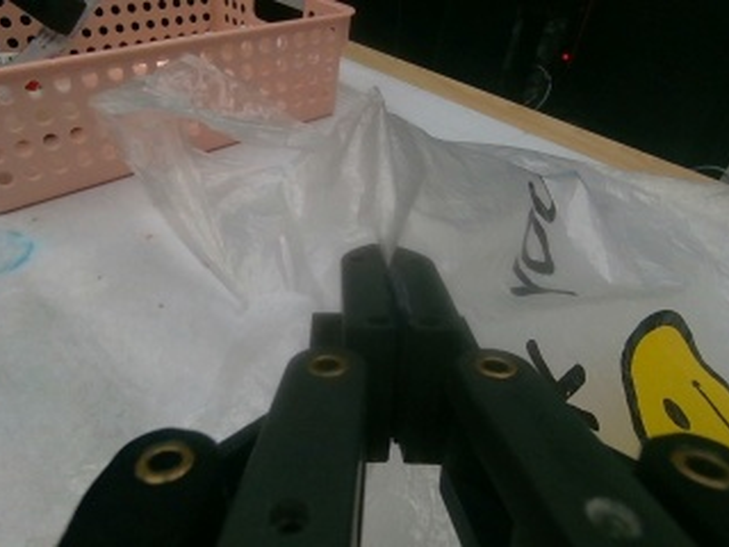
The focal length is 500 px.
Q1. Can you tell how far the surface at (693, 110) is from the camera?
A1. 150.5 cm

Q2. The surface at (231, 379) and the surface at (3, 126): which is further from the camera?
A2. the surface at (3, 126)

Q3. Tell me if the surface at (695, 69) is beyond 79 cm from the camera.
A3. yep

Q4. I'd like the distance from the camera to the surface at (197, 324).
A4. 22.6 cm

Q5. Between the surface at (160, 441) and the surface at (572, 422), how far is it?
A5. 5.1 cm

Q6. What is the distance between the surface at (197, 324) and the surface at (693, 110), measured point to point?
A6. 173.4 cm

